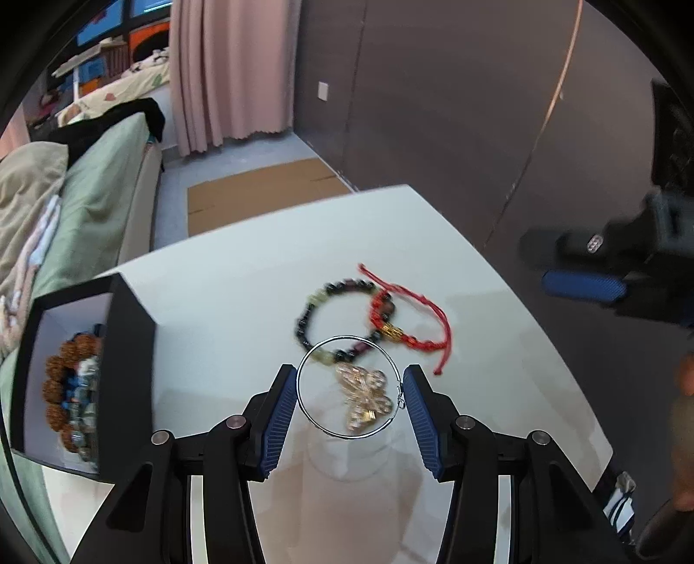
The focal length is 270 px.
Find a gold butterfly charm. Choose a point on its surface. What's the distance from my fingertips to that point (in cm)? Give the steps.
Where the fingertips would meet: at (348, 371), depth ≈ 13.1 cm
Gold butterfly charm: at (362, 386), depth ≈ 15.4 cm
Ahead = object depth - fingertip depth = 15.4 - 13.1 = 2.3 cm
Right of the fingertips ≈ 0.9 cm
Down from the fingertips ≈ 1.6 cm
Total distance = √(ahead² + right² + down²) = √(2.3² + 0.9² + 1.6²) = 2.9 cm
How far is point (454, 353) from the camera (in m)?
0.173
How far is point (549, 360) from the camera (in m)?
0.171
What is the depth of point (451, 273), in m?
0.215
